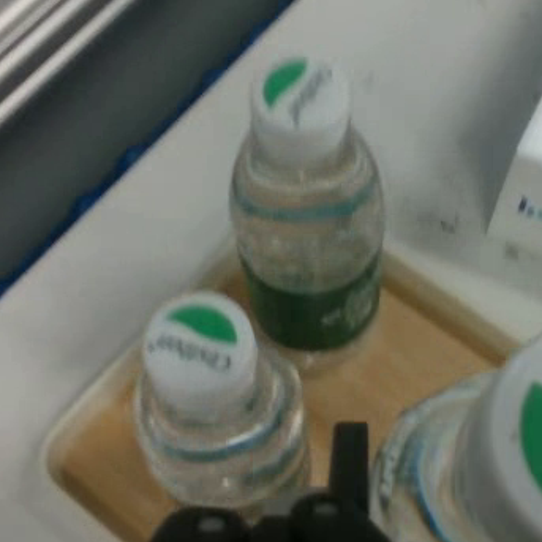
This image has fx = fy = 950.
<question>If a printer prints this photo starting from its top edge, which of the white-capped bottle at (305, 187) or the cap at (302, 95) gets printed first?</question>
<answer>The cap</answer>
<question>Treated as a south-up map, would the white-capped bottle at (305, 187) lie to the south of the cap at (302, 95)?</question>
<answer>No</answer>
